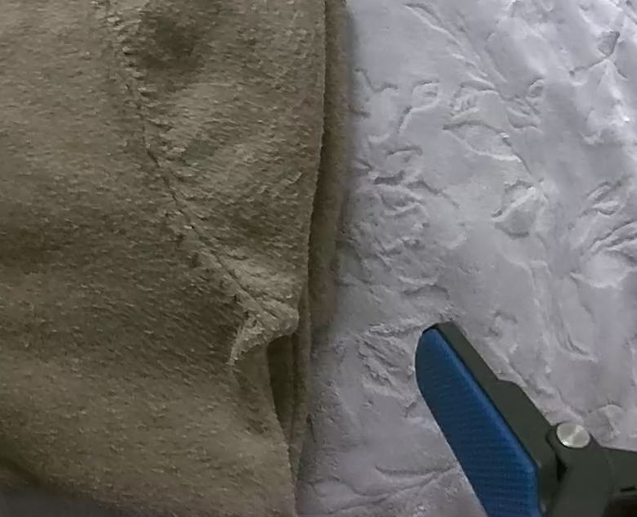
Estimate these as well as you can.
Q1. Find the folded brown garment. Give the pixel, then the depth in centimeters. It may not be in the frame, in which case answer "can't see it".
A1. (69,184), 18.0 cm

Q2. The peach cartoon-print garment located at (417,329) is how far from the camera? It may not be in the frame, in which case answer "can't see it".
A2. can't see it

